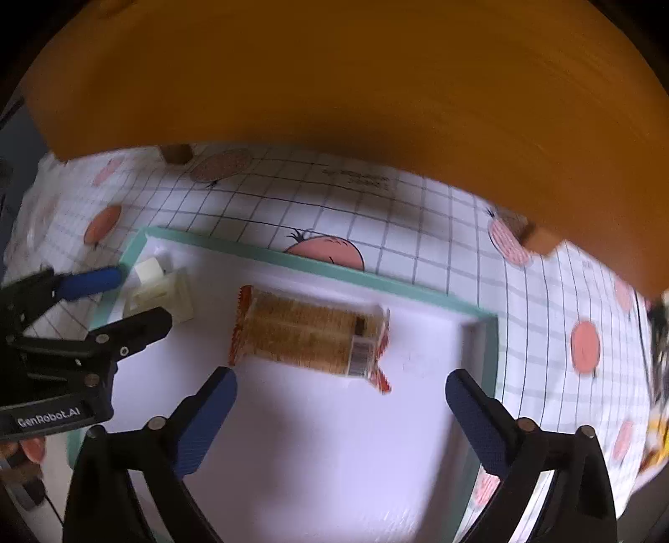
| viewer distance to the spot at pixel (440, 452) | 0.145 m. |
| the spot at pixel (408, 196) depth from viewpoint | 0.233 m. |
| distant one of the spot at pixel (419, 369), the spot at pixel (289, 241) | The spot at pixel (289, 241). |
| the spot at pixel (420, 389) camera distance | 0.165 m. |
